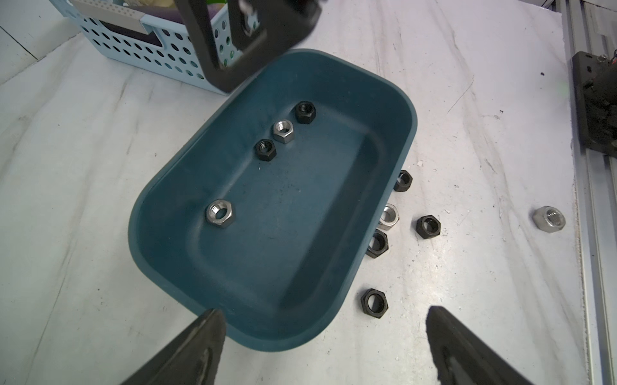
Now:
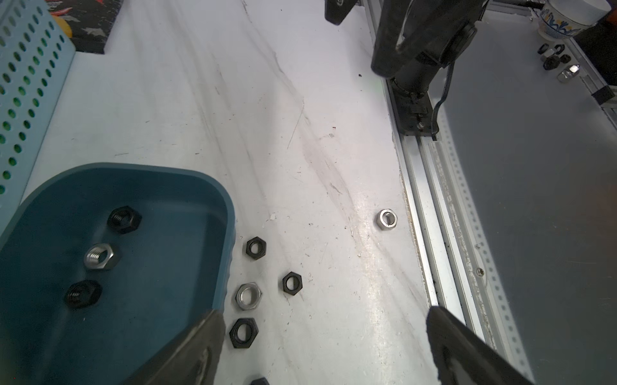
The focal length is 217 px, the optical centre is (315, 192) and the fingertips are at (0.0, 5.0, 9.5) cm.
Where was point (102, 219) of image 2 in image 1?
[291, 104]
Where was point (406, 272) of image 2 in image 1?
[561, 286]
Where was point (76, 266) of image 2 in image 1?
[266, 128]
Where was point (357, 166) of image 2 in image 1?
[520, 155]
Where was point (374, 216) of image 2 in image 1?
[530, 210]
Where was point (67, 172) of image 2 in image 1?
[302, 49]
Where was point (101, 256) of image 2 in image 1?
[284, 129]
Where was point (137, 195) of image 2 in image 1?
[319, 97]
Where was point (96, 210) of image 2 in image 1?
[292, 95]
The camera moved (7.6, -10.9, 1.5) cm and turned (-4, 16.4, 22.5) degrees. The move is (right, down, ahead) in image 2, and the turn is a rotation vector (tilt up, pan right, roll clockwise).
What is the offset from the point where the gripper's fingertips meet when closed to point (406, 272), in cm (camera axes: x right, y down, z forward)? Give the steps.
Same point in image 1: (561, 286)
Lens distortion: small
Corrected for the turn = (561, 286) rotated by (4, -16.4, -22.5) degrees = (460, 184)
Parallax in y = 184 - 272 = -88 px
Pixels from centre = 184 - 192 = -8 px
Depth = (focal length * move down - pixels from centre * move ahead) / parallax = (217 * (-10.9) - (-8) * 1.5) / (-88) = (-2365.3 - (-12)) / (-88) = -2353.3 / (-88) = 26.7 cm
Right of the camera ≈ 11.2 cm
Down from the camera ≈ 9.3 cm
Offset = (right, down, depth) - fingertips = (11.2, 9.3, 26.7) - (0.0, 5.0, 9.5) = (11.2, 4.3, 17.2) cm
Is that point where the fingertips would close? no
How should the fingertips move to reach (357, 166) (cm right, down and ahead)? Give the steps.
Same point in image 1: (520, 155)
Lens distortion: small
Corrected for the turn = (520, 155) rotated by (4, -16.4, -22.5) degrees = (404, 94)
Parallax in y = 94 - 166 = -72 px
Pixels from centre = 94 - 192 = -98 px
Depth = (focal length * move down - pixels from centre * move ahead) / parallax = (217 * (-10.9) - (-98) * 1.5) / (-72) = (-2365.3 - (-147)) / (-72) = -2218.3 / (-72) = 30.8 cm
Right of the camera ≈ 5.9 cm
Down from the camera ≈ -3.4 cm
Offset = (right, down, depth) - fingertips = (5.9, -3.4, 30.8) - (0.0, 5.0, 9.5) = (5.9, -8.4, 21.3) cm
Is that point where the fingertips would close? no
